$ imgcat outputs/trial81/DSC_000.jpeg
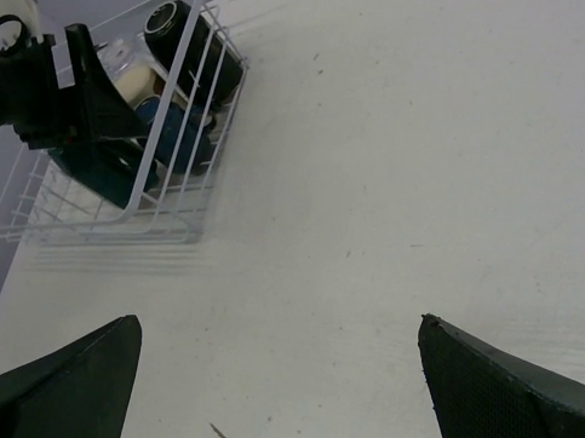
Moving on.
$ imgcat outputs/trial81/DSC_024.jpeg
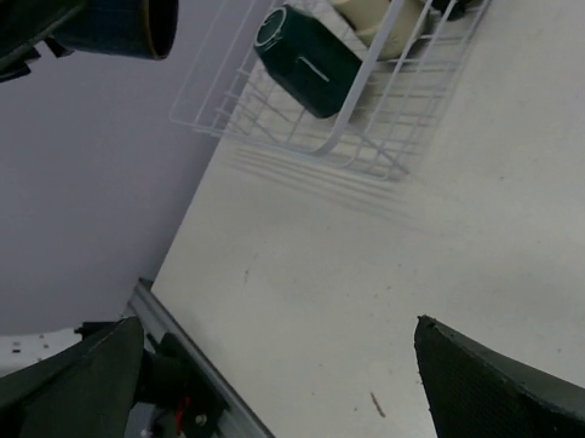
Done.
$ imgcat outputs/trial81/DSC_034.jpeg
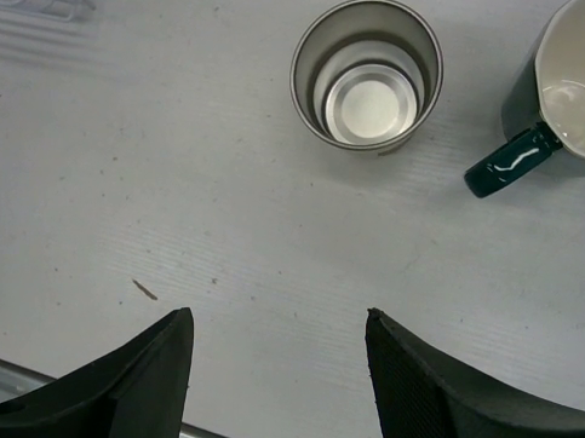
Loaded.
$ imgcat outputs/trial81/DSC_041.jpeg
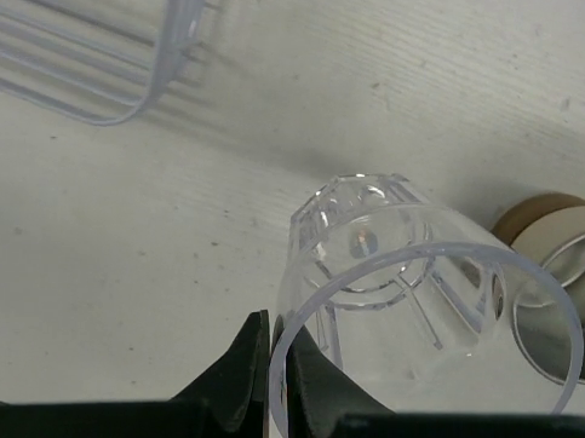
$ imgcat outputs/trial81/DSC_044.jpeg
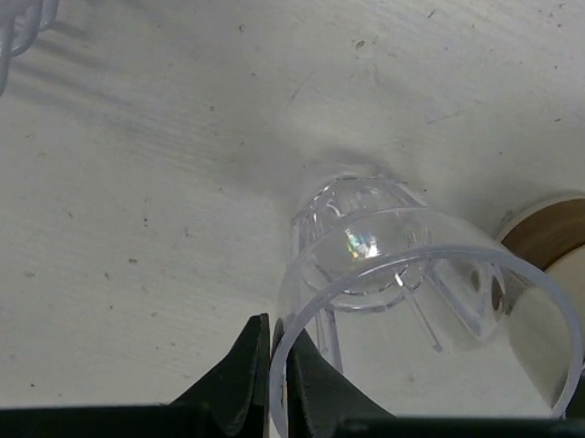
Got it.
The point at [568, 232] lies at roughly 7.2 inches from the camera.
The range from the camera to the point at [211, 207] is 8.0 inches.
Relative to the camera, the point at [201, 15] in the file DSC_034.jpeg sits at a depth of 13.7 inches.
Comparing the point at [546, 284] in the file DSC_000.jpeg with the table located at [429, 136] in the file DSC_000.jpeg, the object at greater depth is the table located at [429, 136] in the file DSC_000.jpeg.
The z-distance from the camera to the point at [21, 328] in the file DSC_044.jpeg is 9.0 inches.
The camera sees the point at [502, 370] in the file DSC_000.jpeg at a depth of 3.6 inches.
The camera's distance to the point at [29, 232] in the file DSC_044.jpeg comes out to 8.0 inches.
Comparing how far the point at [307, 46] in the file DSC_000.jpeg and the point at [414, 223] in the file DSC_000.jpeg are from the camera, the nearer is the point at [414, 223] in the file DSC_000.jpeg.
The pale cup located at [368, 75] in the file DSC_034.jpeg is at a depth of 12.8 inches.
